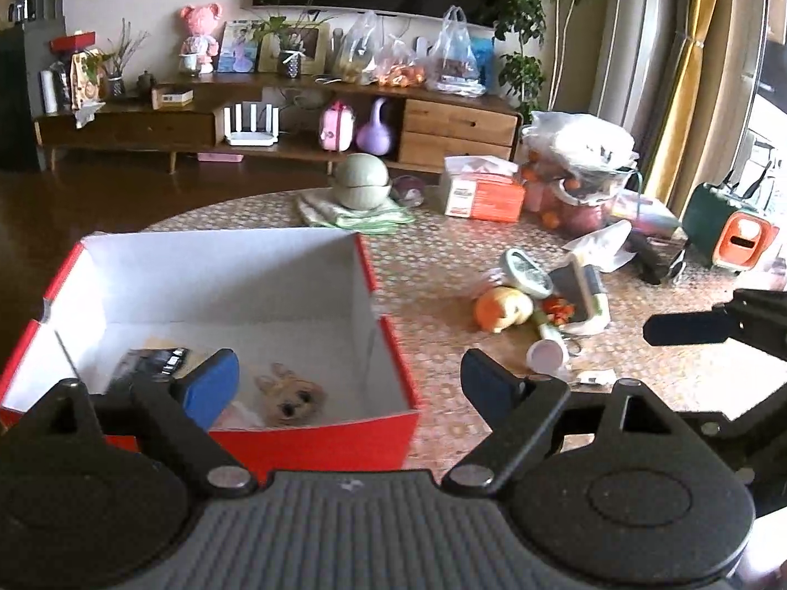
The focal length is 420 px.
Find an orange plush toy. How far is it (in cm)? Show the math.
Location: (502, 308)
Edges: (494, 286), (509, 327)
Size in pixels = √((509 - 494)² + (327 - 286)²) = 44 px
Actual size ≈ 4.6 cm
Depth = focal length · actual size / size in pixels = 420 · 4.6 / 44 = 43.9 cm
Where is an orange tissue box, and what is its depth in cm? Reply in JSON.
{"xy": [485, 198], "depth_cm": 64.5}
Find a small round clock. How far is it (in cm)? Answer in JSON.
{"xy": [524, 272], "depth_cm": 44.7}
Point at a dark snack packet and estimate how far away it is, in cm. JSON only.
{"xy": [148, 366], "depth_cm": 28.4}
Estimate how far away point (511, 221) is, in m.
0.666
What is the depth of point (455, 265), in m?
0.550
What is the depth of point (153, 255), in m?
0.365
